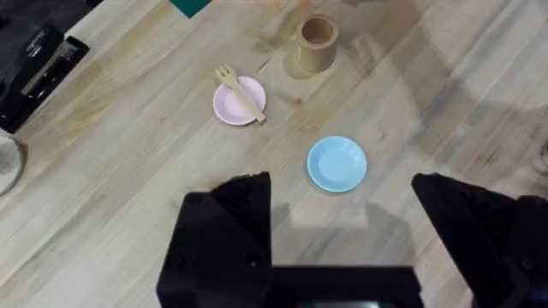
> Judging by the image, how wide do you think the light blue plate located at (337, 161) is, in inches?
3.2 inches
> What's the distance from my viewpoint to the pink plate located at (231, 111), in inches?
18.4 inches
